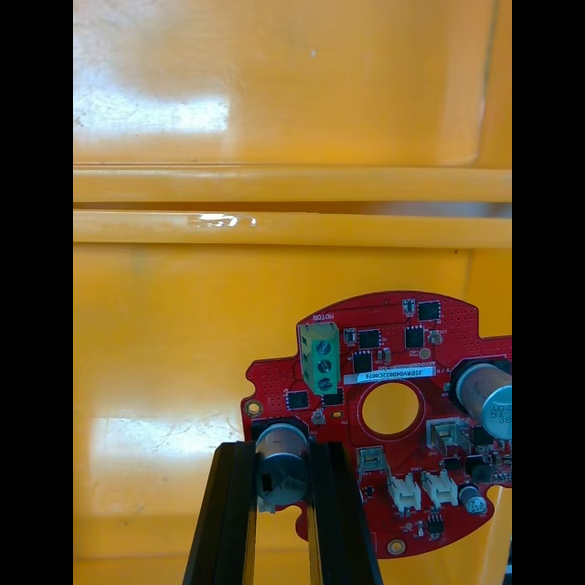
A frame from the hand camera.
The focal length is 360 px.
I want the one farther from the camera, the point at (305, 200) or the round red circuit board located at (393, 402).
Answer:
round red circuit board located at (393, 402)
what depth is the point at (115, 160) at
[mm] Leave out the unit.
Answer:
217
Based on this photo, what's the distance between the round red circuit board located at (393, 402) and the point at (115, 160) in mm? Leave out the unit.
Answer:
253
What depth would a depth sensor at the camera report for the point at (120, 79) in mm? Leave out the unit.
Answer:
206
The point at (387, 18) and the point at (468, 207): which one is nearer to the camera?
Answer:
point at (468, 207)
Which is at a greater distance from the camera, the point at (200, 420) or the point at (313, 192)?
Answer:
point at (200, 420)
